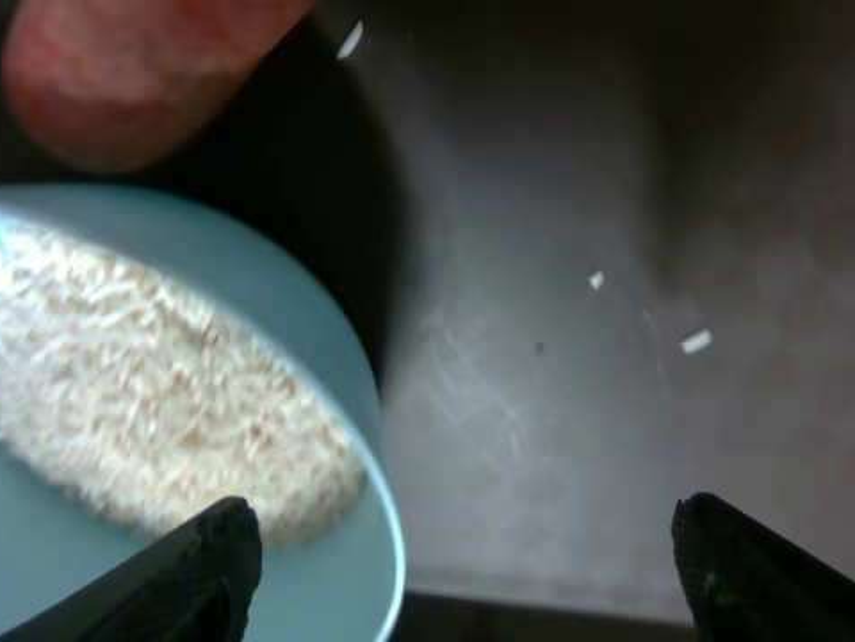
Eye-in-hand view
Prompt: Approach-axis distance from fingertips to the bowl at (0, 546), please.
Response: 1.0 inches ahead.

Prompt: If you want to line up with the bowl, is it a left or a right move?
Response: That's left.

